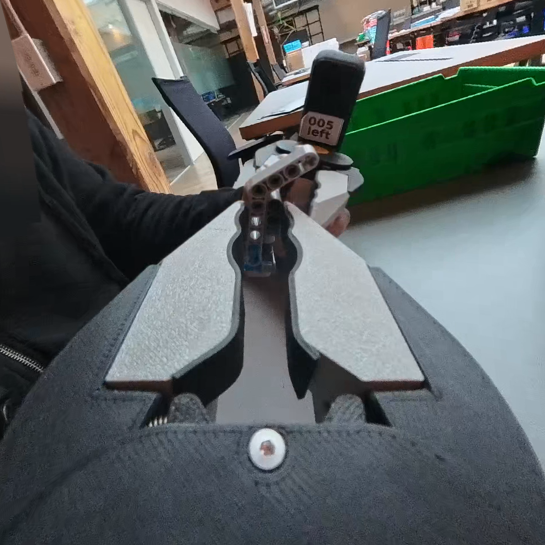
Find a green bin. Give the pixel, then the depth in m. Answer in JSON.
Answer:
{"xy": [457, 121], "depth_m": 0.359}

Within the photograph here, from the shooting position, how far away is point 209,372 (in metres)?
0.071

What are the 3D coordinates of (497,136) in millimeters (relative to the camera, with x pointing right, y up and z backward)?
(278, 171, -374)

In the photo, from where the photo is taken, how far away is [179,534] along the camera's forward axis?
0.046 meters

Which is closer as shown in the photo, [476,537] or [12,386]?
[476,537]

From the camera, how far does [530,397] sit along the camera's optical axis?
0.188 metres

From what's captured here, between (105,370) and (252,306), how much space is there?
0.255m

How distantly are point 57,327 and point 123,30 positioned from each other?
4.942 meters

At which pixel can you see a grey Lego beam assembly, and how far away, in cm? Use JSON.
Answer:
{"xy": [258, 225], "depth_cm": 13.7}

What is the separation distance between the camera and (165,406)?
65 millimetres

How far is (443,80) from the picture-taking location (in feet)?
1.632

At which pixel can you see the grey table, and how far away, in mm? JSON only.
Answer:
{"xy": [457, 266], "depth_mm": 284}

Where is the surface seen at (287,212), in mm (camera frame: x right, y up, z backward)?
(6, 25, -122)

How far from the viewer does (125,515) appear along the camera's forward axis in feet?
0.154

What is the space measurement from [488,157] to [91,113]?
969mm

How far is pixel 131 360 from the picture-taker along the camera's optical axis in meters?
0.069

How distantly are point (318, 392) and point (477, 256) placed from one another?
0.276m

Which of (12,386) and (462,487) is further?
(12,386)

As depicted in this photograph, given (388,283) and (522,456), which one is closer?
(522,456)

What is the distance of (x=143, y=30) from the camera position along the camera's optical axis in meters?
3.795
